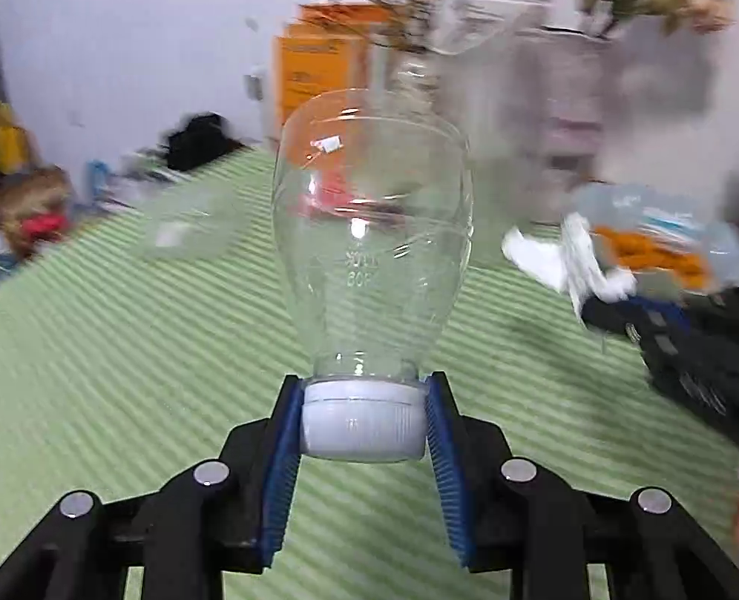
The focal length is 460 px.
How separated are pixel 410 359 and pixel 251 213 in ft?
1.65

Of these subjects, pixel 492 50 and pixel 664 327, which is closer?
pixel 664 327

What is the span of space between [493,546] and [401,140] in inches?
3.87

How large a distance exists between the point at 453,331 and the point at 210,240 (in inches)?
12.17

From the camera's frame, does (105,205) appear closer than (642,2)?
No

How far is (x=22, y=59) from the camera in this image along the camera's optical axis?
1.52 metres

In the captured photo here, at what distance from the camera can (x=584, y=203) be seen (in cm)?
47.0

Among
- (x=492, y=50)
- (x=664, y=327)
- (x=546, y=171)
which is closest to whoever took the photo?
(x=664, y=327)

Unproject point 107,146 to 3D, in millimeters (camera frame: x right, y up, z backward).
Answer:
(-930, 530, -1363)

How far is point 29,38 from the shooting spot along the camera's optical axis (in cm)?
138.7

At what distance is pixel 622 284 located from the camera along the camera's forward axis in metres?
0.21

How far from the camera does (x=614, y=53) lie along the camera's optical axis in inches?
18.99

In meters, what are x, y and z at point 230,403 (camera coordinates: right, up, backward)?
(-0.104, -0.079, -0.328)

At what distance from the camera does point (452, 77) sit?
0.37 metres

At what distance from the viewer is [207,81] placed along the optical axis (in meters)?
0.93

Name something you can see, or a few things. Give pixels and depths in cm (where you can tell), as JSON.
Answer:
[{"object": "clear empty plastic bottle", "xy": [374, 231]}, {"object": "green striped tablecloth", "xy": [73, 372], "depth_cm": 34.5}]

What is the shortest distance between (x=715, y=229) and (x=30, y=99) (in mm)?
2620

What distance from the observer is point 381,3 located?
0.53m
